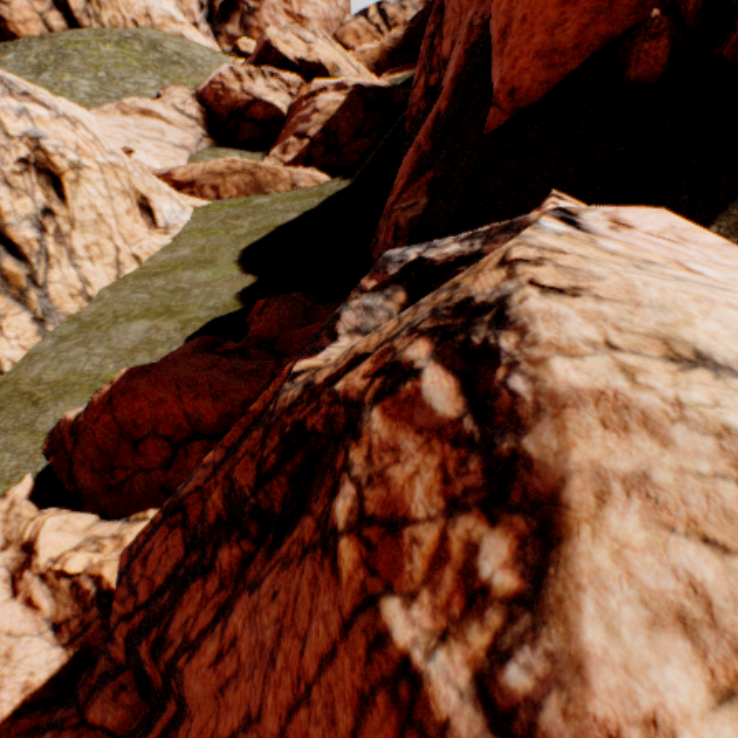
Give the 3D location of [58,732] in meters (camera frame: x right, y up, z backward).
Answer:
(-2.59, -3.02, -4.31)

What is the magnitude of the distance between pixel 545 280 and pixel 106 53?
50.2 m

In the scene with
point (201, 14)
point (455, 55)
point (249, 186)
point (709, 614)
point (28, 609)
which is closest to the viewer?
point (709, 614)

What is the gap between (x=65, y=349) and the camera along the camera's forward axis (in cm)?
1203

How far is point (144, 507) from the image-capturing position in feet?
25.4

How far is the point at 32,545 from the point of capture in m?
7.09

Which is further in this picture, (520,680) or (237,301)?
(237,301)

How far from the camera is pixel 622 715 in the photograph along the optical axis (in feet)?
4.56

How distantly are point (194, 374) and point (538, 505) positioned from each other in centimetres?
759

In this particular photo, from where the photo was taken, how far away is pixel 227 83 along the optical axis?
98.8ft

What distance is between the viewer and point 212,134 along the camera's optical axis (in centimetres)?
3053

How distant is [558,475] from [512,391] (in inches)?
14.5

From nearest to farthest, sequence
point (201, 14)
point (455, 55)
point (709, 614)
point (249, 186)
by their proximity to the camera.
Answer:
point (709, 614), point (455, 55), point (249, 186), point (201, 14)

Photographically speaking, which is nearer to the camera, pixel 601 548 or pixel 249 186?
pixel 601 548

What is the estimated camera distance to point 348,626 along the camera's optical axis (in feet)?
6.29

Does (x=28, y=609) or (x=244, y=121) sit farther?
(x=244, y=121)

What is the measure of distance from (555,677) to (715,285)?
6.13 feet

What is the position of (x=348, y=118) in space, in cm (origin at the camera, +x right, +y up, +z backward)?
(-108, 1229, -2547)

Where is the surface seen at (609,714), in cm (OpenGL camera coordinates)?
(58, -85, -139)

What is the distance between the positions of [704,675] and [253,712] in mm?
1768

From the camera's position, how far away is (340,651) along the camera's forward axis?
192 cm

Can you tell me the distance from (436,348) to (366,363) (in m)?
0.45

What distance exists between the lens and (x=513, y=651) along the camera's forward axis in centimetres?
157
